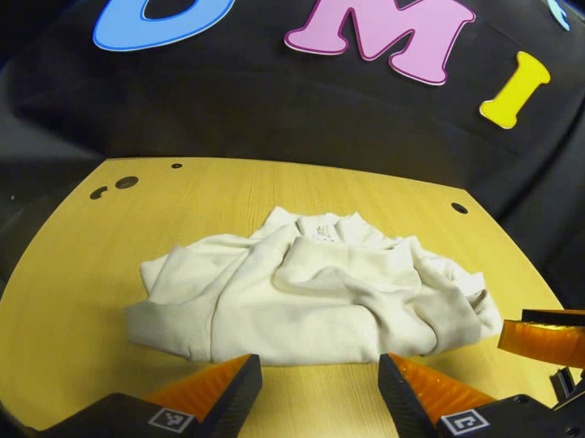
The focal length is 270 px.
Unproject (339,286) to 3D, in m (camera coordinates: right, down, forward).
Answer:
(0.058, 0.096, 0.311)

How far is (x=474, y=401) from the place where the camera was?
0.190ft

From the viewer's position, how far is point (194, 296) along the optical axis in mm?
283

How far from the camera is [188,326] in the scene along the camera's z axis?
24.6 centimetres

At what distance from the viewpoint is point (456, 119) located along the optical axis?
0.471 m

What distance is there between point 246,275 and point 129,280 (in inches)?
6.88

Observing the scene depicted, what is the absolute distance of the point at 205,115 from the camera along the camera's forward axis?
0.489 m

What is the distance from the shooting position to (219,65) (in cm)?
37.1

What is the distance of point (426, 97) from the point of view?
435 millimetres

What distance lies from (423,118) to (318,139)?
0.802ft

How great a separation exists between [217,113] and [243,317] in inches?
17.58

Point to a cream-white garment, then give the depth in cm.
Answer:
[306,295], 30.7 cm

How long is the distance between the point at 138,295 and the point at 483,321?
46.8cm

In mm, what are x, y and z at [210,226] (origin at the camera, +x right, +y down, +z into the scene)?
(-138, 12, 421)

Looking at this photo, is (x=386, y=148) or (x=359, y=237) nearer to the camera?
(x=359, y=237)

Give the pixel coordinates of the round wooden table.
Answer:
[71,272]

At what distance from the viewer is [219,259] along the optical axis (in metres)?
0.342

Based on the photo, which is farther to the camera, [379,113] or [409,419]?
[379,113]

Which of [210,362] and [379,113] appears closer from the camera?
[210,362]
